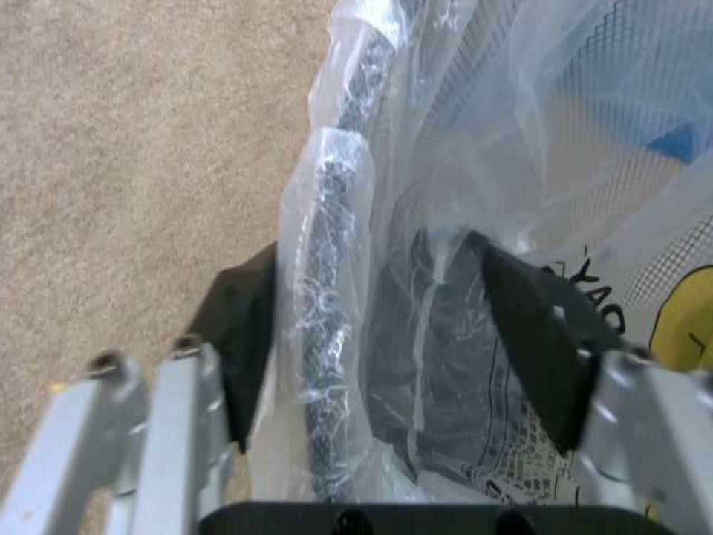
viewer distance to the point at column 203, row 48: 14.9 in
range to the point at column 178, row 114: 14.3 in
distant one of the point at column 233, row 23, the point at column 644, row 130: the point at column 233, row 23
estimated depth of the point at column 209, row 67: 14.8 in
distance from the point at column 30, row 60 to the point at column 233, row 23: 7.8 in
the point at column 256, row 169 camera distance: 14.3 in
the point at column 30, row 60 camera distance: 14.1 in
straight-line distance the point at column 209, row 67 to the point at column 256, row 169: 3.8 in
